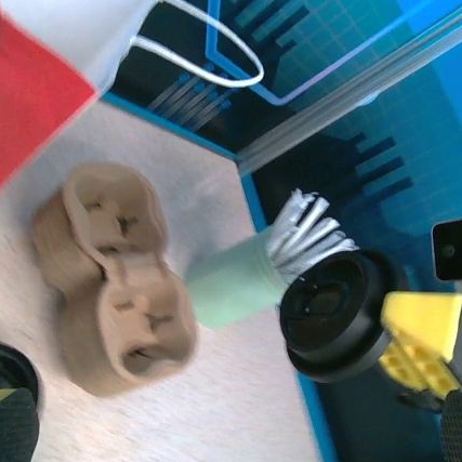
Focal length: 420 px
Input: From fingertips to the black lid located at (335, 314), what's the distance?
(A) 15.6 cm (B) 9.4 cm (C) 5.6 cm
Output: A
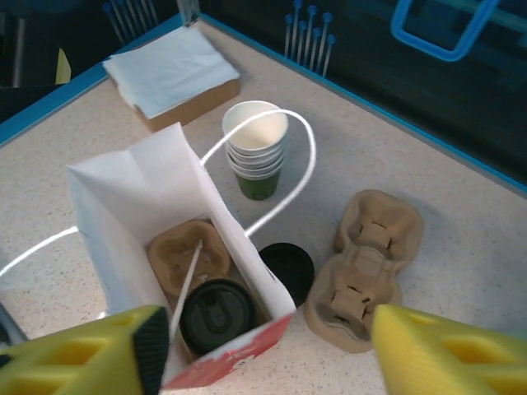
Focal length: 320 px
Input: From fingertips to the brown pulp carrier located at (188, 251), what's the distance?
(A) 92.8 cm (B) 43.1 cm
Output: B
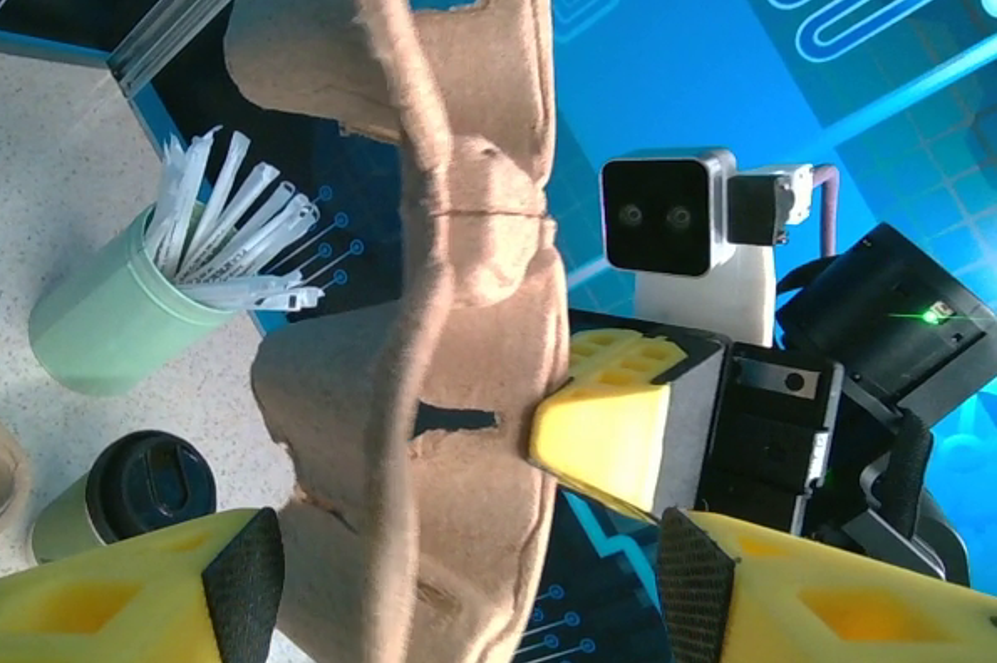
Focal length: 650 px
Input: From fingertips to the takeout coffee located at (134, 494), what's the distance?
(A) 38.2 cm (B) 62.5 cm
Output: A
